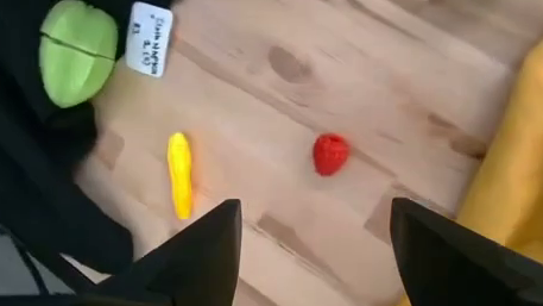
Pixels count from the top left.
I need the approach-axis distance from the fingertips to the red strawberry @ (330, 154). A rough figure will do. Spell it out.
five inches

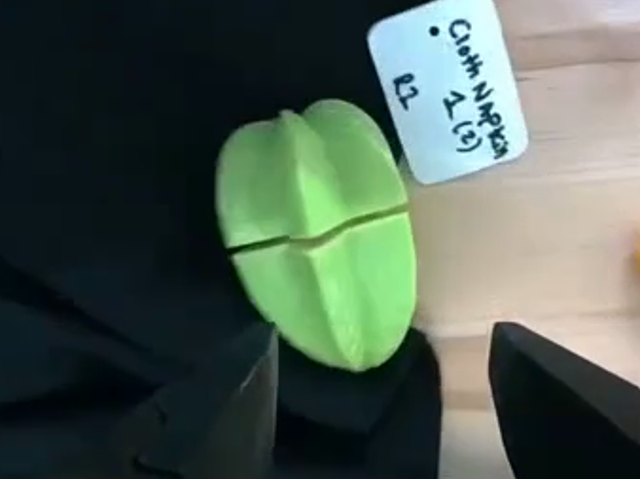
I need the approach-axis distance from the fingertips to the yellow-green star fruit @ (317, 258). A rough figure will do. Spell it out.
two inches

